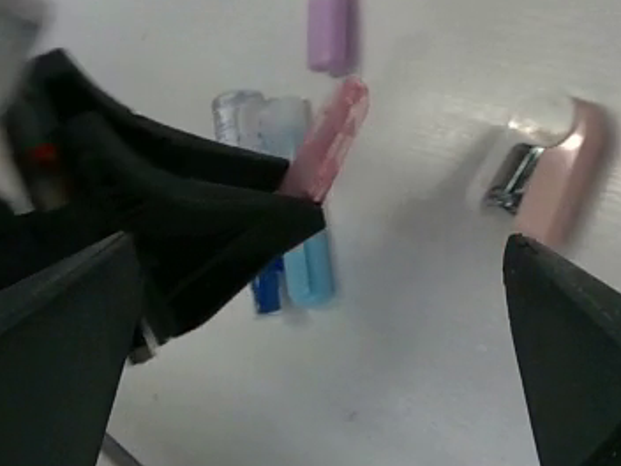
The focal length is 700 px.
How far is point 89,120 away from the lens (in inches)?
8.84

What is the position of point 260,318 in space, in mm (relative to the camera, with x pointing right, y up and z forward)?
(-28, -49, 409)

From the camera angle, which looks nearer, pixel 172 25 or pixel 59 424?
pixel 59 424

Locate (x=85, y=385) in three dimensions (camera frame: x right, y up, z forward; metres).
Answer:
(-0.038, -0.026, 0.124)

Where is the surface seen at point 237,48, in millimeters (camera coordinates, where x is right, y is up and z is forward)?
(-46, 117, 434)

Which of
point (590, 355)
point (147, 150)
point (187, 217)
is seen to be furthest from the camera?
point (147, 150)

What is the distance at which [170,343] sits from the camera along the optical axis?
1.509 ft

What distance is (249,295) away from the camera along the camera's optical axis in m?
0.414

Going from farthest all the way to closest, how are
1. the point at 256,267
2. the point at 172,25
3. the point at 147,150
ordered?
the point at 172,25 > the point at 256,267 > the point at 147,150

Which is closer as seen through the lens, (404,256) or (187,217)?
(187,217)

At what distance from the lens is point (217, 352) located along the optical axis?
16.93 inches

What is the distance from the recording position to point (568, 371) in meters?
0.106

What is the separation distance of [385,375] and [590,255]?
0.119 m

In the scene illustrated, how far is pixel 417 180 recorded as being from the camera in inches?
13.51

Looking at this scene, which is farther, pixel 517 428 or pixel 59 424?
pixel 517 428

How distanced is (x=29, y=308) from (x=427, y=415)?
261mm

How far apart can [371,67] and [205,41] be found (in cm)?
14.1

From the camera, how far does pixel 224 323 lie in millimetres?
428

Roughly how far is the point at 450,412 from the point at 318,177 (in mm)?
126

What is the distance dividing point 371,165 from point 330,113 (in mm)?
57

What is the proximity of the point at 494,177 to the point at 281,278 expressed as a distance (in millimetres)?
148

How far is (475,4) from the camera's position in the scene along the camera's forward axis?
1.066 ft

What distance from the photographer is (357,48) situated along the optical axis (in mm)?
372
